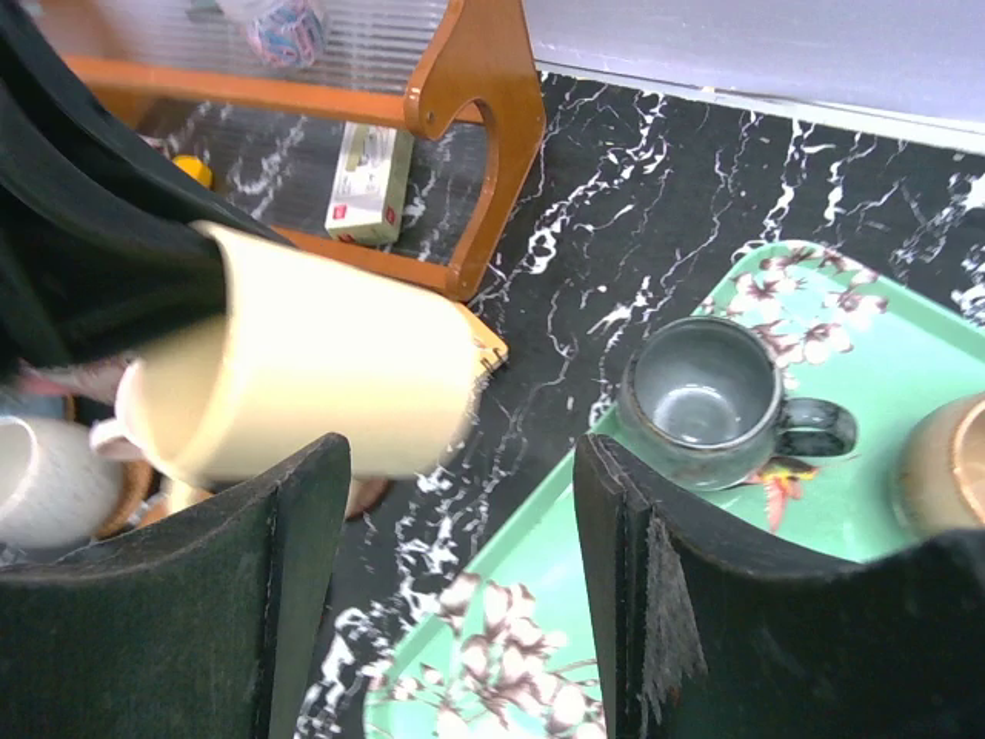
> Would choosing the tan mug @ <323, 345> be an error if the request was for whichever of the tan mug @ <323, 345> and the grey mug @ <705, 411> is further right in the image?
Yes.
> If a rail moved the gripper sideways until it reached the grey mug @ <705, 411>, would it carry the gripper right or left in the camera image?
Right.
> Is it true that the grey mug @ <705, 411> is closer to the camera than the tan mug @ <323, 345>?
No.
